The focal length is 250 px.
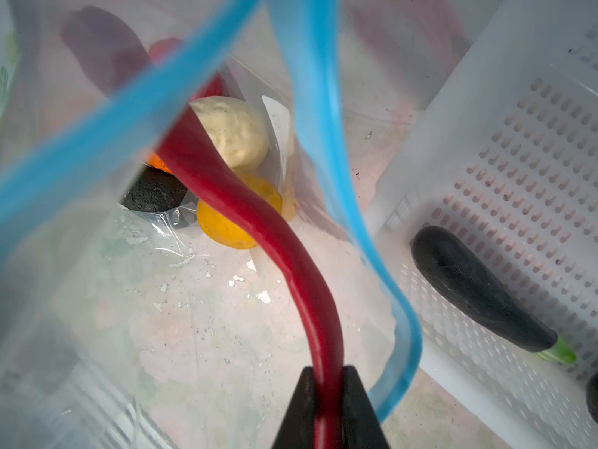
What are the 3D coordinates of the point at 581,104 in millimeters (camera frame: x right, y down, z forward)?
(235, -94, 189)

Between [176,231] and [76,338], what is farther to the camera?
[76,338]

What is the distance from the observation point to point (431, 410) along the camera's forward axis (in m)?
0.24

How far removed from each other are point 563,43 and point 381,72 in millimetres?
147

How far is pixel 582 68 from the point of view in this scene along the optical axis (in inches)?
7.39

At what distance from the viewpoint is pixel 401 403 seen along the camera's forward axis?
244 mm

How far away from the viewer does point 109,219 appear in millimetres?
344

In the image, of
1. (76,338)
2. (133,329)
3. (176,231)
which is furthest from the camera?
(76,338)

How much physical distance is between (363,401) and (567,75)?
28.9 cm

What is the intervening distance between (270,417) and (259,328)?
0.10 m

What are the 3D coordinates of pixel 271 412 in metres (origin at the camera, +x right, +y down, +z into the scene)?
(-0.031, 0.205, 0.290)

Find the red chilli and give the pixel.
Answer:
(271, 233)

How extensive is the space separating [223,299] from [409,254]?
0.21 metres

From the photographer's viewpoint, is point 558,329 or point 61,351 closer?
point 558,329

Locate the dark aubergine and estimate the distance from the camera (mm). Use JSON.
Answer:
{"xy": [477, 291], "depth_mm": 184}

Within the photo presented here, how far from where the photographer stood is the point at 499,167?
0.21 metres

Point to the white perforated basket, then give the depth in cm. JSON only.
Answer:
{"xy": [543, 155], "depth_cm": 19.9}

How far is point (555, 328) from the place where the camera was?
0.658 ft

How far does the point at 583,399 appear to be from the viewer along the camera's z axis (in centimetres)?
19.4

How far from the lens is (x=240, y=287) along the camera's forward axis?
29.4 cm
